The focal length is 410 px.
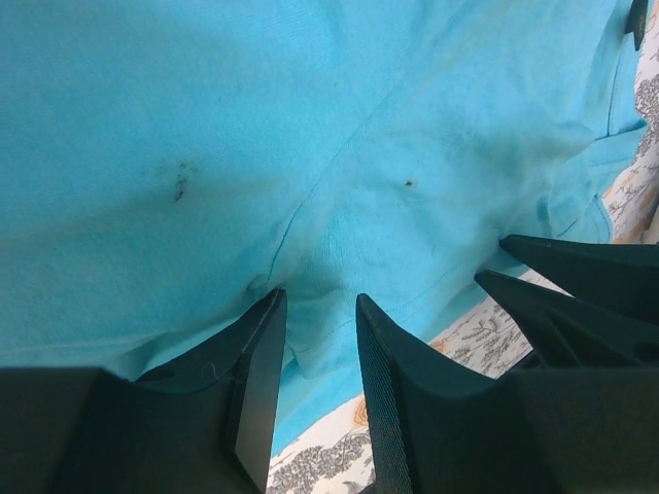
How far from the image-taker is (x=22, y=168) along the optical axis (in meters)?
0.081

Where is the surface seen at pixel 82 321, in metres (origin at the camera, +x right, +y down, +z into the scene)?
(-0.062, 0.019, 0.105)

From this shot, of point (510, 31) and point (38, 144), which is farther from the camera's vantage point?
point (510, 31)

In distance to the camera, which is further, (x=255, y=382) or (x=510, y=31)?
(x=510, y=31)

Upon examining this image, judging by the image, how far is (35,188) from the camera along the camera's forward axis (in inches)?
3.31

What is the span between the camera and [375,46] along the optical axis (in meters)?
0.112

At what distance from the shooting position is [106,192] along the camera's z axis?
3.58 inches

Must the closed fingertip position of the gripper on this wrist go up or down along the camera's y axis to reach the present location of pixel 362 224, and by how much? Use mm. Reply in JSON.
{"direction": "up", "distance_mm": 27}

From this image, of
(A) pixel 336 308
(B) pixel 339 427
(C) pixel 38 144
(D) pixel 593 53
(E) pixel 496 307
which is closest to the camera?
(C) pixel 38 144

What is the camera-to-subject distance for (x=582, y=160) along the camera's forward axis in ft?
0.734

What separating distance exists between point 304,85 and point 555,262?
16.7 centimetres

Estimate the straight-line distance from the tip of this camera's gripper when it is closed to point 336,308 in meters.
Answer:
0.015

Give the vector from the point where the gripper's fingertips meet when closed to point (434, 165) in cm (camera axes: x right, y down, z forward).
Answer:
(4.5, -5.1, 0.5)

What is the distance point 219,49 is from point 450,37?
7.6 cm

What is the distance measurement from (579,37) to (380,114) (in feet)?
0.367

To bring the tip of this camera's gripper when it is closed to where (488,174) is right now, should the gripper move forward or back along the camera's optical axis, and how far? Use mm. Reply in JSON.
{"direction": "forward", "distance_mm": 29}

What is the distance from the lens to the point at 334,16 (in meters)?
0.099

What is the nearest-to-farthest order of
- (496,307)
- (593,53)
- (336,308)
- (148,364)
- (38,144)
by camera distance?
1. (38,144)
2. (148,364)
3. (336,308)
4. (593,53)
5. (496,307)

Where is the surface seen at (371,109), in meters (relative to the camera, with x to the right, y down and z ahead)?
(0.015, -0.043, 0.122)

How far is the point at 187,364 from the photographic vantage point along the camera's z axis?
0.079 m

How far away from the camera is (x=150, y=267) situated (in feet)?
0.351

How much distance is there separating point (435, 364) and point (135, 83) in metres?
0.084

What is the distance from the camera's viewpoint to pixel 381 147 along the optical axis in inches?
5.25

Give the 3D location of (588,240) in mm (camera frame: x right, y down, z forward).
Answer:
(166, -7, 249)

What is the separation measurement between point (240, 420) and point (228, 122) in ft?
0.220

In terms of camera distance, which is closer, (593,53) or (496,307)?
(593,53)
